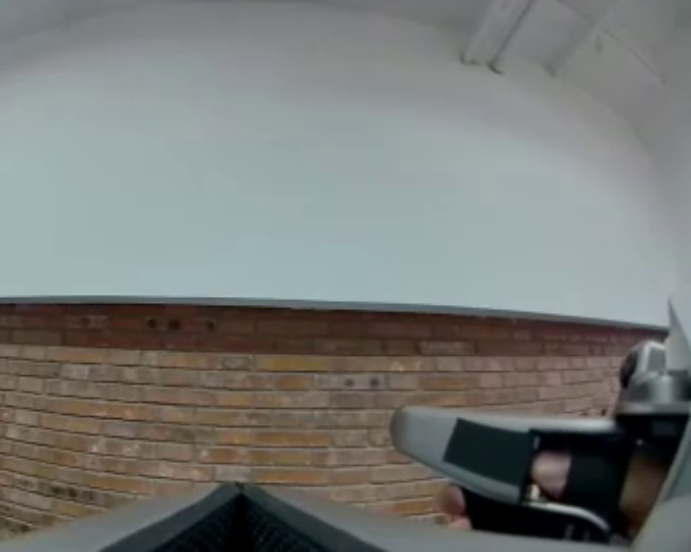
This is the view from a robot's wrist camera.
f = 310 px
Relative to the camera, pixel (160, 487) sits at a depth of 66.2 centimetres.
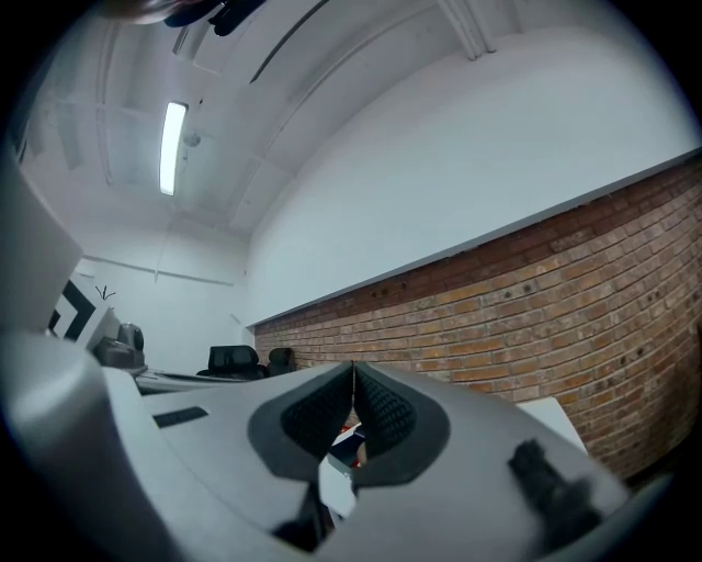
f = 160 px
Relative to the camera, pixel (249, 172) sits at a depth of 186.0 centimetres.
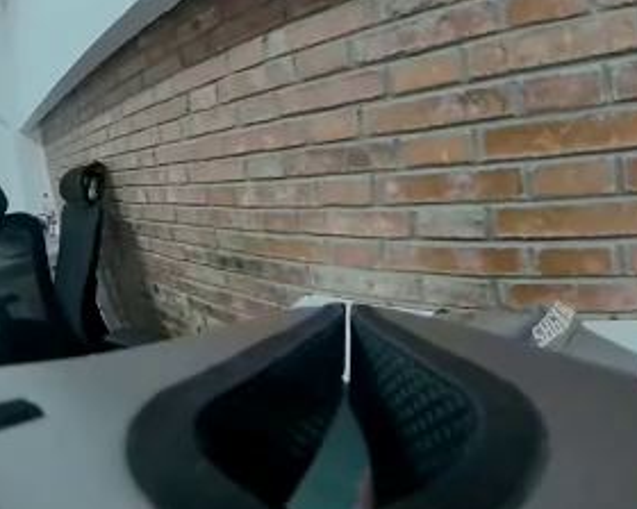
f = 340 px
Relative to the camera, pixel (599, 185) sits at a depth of 36.3 centimetres.
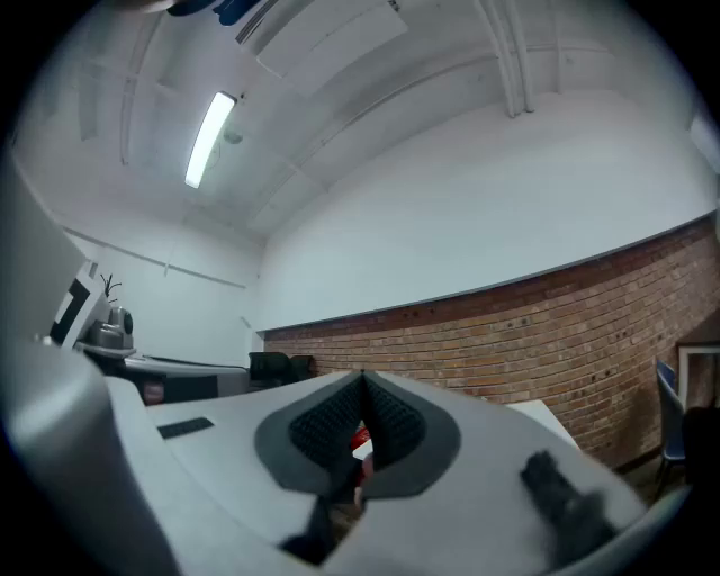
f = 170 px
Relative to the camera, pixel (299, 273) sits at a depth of 192.7 centimetres.
